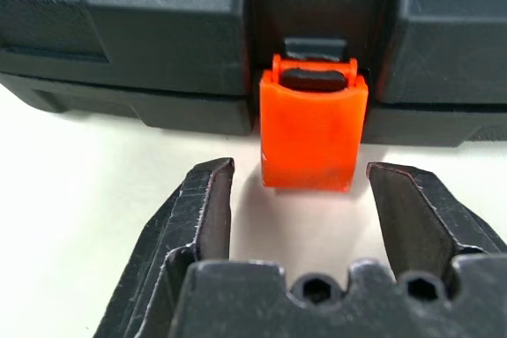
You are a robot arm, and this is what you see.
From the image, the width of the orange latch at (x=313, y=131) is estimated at 0.028 m.
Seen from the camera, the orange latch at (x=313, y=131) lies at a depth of 0.094 m.
